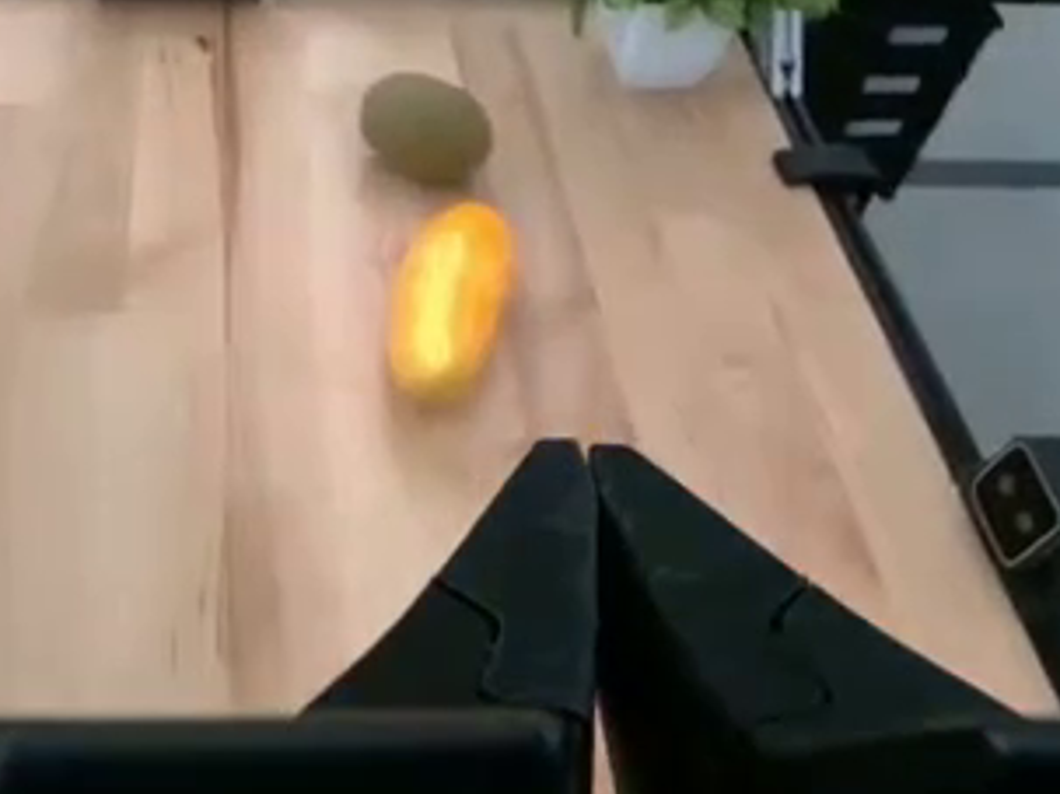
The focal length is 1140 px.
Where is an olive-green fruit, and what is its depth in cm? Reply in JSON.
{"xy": [425, 124], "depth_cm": 59.0}
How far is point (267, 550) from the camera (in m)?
0.461
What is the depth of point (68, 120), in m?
0.609
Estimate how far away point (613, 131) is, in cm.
66.7
